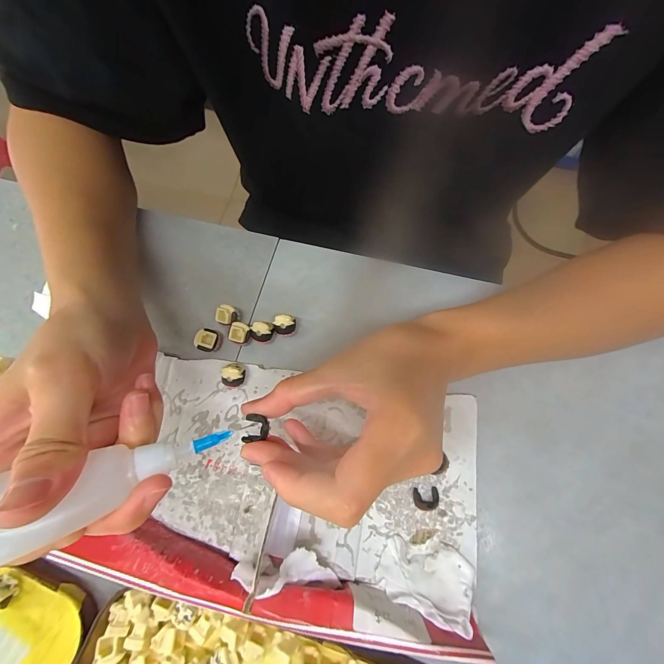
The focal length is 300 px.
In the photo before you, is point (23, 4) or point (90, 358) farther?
point (23, 4)

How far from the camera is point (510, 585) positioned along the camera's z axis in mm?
178

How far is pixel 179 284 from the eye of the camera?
24.5 centimetres

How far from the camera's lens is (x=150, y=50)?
0.203 meters

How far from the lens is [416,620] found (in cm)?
16.1

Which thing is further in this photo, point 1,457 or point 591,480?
point 591,480

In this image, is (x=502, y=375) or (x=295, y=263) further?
(x=295, y=263)

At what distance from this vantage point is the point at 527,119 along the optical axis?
0.704 ft

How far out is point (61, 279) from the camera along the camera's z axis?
16.9 cm

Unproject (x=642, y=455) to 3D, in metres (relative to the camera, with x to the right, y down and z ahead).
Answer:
(0.204, 0.081, 0.199)

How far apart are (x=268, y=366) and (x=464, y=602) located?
18.2cm

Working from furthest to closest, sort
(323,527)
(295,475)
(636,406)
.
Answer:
1. (636,406)
2. (323,527)
3. (295,475)

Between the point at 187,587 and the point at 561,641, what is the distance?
208 mm

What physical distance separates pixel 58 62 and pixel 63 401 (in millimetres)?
238

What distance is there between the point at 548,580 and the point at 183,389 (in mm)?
260

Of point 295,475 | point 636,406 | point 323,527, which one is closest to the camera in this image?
point 295,475

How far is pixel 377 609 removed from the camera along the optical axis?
159mm

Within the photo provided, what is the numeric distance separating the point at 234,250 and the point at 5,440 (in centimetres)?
18.0

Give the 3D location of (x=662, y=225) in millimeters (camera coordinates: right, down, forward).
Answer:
(210, -68, 194)

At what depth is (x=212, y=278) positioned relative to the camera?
0.813 feet

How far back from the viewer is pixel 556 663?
168 millimetres

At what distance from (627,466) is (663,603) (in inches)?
2.83

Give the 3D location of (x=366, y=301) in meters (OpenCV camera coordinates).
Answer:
(0.027, -0.024, 0.241)
